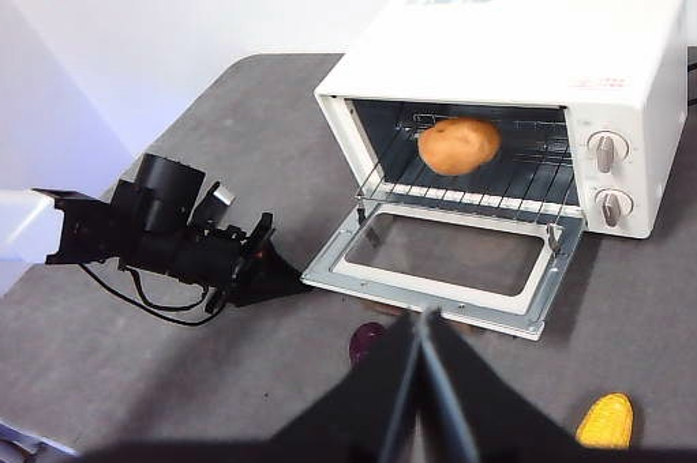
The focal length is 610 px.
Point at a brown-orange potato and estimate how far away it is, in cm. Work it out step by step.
Position in the image: (458, 145)
Edge pixels: (418, 147), (499, 147)
Size in the image = 499 - 418 = 81 px
Actual size ≈ 9.1 cm
Distance = focal length × actual size / size in the image = 610 × 9.1 / 81 = 68.5 cm
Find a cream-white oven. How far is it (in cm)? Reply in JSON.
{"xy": [524, 30], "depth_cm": 64.7}
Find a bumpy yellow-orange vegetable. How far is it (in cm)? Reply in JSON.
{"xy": [606, 421], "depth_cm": 51.0}
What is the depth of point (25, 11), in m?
1.404
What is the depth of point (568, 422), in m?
0.557
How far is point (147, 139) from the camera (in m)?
1.636
